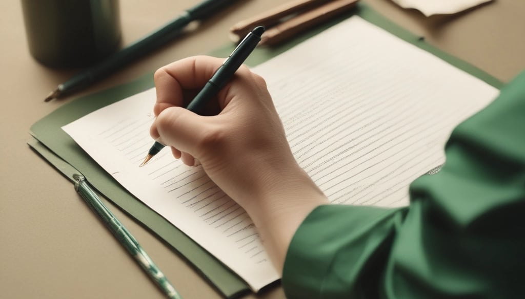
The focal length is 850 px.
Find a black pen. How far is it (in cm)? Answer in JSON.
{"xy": [218, 79], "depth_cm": 58.3}
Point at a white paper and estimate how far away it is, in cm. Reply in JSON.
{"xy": [327, 129], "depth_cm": 63.4}
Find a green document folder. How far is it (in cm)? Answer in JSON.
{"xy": [143, 212], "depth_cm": 57.2}
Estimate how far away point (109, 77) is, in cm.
67.3
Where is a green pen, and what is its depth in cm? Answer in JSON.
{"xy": [124, 236], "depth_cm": 55.1}
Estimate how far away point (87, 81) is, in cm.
65.9
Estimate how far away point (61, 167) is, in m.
0.595
